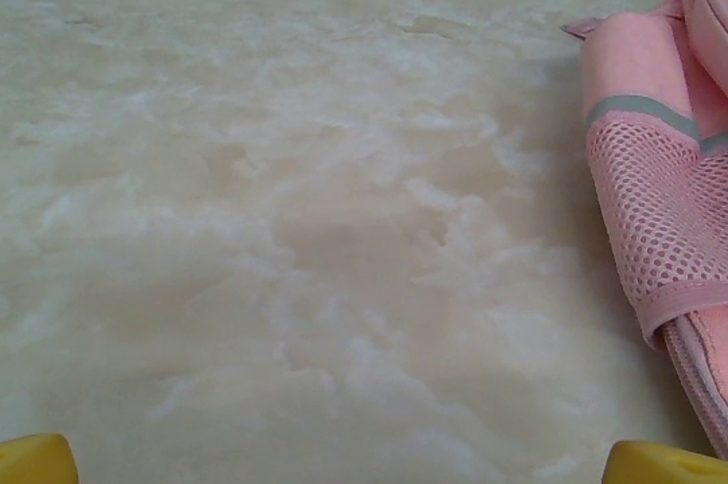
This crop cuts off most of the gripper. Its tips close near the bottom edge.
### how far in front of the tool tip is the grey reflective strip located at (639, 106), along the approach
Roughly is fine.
Still 14 centimeters.

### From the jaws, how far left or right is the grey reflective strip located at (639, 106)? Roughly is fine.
From here, 12 centimeters right.

